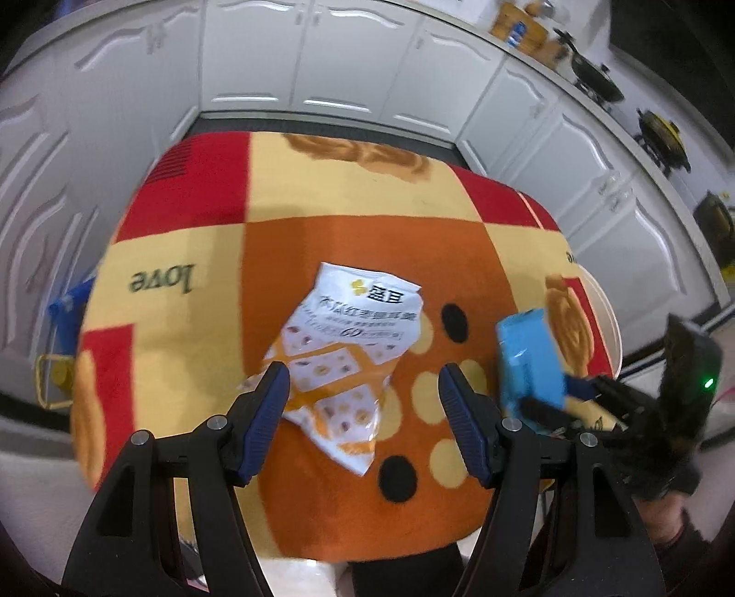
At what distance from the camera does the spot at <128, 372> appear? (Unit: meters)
Depth: 0.139 meters.
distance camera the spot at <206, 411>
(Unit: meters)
Approximately 0.147 meters.
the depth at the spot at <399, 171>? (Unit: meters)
0.304 meters or so.
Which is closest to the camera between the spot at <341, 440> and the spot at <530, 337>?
The nearer one is the spot at <341, 440>.
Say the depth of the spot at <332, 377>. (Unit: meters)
0.141 meters.
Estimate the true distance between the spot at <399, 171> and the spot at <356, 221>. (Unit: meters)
Around 0.107 meters.
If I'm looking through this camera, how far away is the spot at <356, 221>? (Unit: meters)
The spot at <356, 221> sits about 0.249 meters away.
